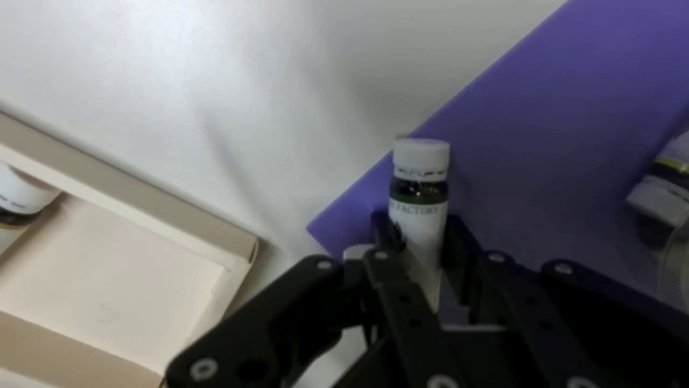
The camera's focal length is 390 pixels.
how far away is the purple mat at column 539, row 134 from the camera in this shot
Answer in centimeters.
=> Roughly 17.5 centimeters from the viewpoint.
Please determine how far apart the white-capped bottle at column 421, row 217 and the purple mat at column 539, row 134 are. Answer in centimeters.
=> About 7.2 centimeters, straight-line.
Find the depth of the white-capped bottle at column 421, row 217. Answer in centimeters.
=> Estimated at 14.9 centimeters.
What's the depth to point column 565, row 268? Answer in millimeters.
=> Somewhere near 121 millimeters.
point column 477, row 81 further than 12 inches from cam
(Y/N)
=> N
